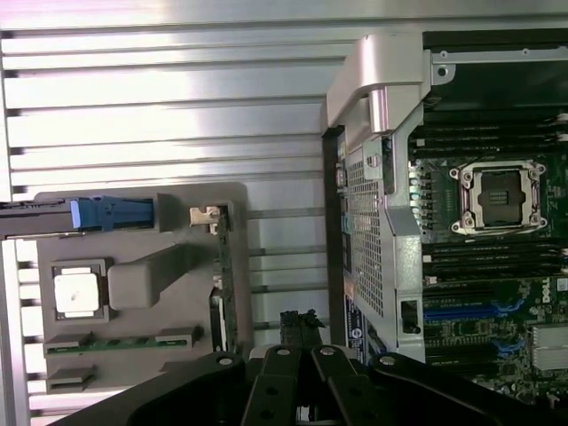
| camera range to the spot at pixel (443, 240) | 14.1 in |
| the spot at pixel (399, 277) camera distance | 8.1 in |
| viewer distance to the spot at pixel (460, 362) | 14.3 in |
| larger camera distance the spot at pixel (221, 273) or the spot at pixel (414, 17) | The spot at pixel (414, 17) |
